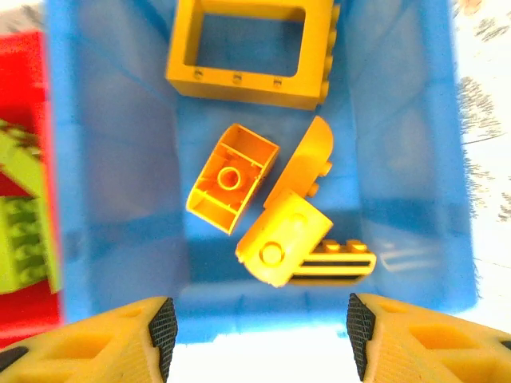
> If you nudge a selection box from the green lego at column 20, row 152 to the orange-yellow lego at column 242, row 159 on this image using arrow keys, do you press right or left?
Right
> Someone directly behind the camera, looking where it looks, wants to face the green lego at column 20, row 152. Should they turn left or right?
Left
> If the image were cropped to keep only x < width / 2, would the part of the blue bin at column 136, row 141 be cut out?
No
